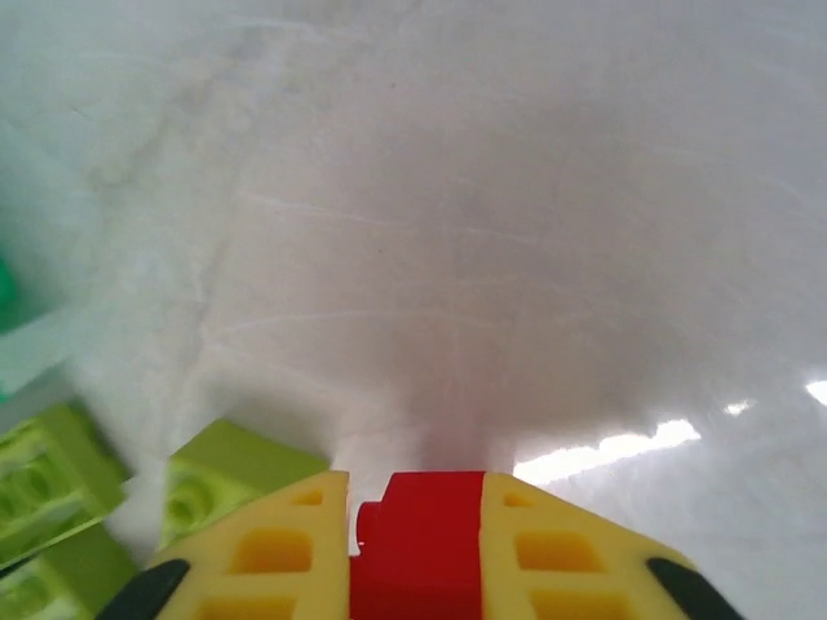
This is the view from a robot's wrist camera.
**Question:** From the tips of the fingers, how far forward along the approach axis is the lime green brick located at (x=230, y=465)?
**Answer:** About 17 mm, forward only.

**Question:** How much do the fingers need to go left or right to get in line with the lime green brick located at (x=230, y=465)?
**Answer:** Best guess: 40 mm to the left.

